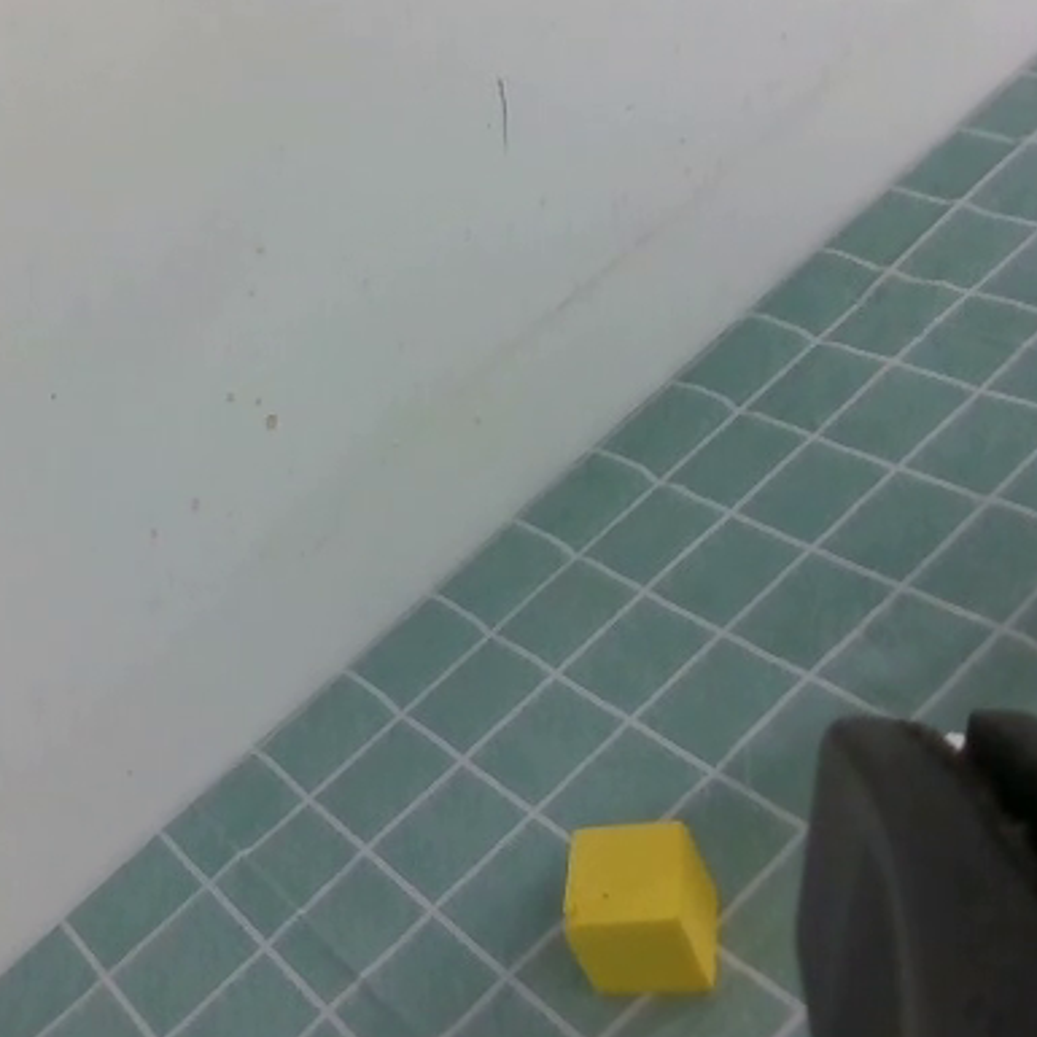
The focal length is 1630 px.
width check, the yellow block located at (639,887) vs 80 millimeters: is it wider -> nope
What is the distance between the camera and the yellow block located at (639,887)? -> 0.486 meters
